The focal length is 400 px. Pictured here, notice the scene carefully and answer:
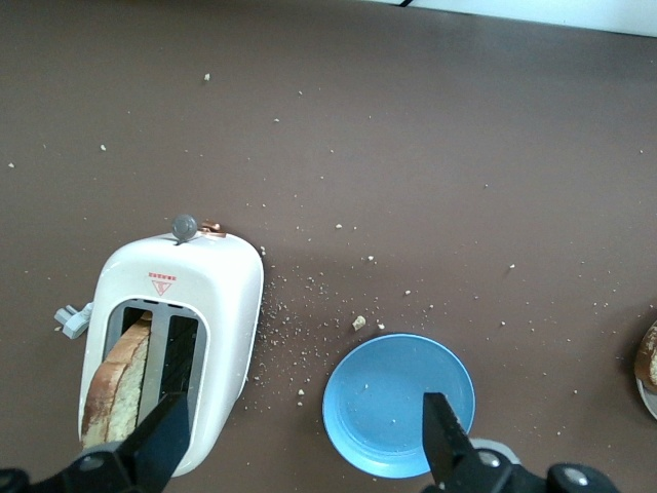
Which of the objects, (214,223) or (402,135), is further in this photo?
(402,135)

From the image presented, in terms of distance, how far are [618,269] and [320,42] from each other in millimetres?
485

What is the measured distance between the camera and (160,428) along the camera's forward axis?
0.126 m

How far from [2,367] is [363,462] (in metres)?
0.487

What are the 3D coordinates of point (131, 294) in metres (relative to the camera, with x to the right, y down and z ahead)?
(-0.175, 0.038, 0.345)

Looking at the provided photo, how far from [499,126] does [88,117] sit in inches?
20.03

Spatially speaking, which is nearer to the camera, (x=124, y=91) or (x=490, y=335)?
(x=124, y=91)

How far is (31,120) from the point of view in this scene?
1.571 ft

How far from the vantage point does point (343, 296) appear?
20.36 inches

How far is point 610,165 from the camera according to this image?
0.509 meters

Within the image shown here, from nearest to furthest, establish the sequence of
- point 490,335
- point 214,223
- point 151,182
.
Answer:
point 214,223 < point 151,182 < point 490,335

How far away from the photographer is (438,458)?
0.405ft

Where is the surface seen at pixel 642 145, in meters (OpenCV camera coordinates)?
(0.399, -0.136, 0.507)

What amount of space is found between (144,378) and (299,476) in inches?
11.60

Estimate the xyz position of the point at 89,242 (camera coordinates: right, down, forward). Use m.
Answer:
(-0.306, -0.010, 0.498)

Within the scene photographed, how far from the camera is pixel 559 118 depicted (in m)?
0.501

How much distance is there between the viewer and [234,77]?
482 millimetres

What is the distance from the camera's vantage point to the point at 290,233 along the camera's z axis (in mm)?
506

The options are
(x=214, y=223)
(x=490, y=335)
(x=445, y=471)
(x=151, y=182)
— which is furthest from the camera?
(x=490, y=335)

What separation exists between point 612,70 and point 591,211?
6.95 inches

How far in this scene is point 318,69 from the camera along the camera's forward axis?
485 millimetres

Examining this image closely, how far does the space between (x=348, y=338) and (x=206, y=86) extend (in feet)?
1.189

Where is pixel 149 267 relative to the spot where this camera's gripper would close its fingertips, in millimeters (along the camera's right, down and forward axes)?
(-148, -48, 178)

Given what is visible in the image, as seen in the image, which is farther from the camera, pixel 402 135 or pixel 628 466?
pixel 628 466

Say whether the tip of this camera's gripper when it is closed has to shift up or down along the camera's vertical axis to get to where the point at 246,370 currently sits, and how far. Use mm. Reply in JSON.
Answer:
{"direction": "down", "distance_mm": 89}

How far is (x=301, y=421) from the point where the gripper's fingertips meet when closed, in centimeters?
40.8

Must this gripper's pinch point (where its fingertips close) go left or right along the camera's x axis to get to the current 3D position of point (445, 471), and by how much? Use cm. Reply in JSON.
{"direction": "right", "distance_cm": 4.3}
